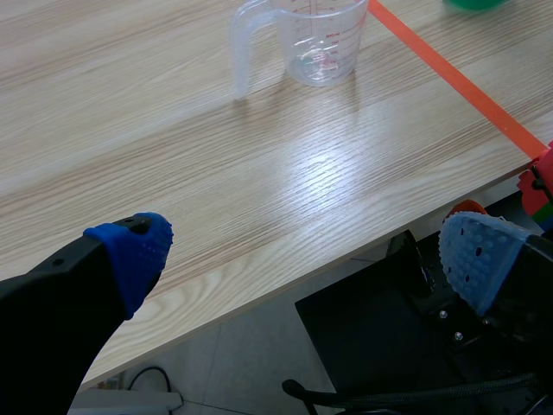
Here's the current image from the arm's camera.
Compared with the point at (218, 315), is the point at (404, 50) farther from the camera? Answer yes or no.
Yes
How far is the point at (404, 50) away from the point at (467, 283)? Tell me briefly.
About 13.4 inches.
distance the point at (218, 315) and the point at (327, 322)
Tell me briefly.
Looks like 10.2 inches.
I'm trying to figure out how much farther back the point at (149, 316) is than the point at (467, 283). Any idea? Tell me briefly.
6.1 inches more distance.
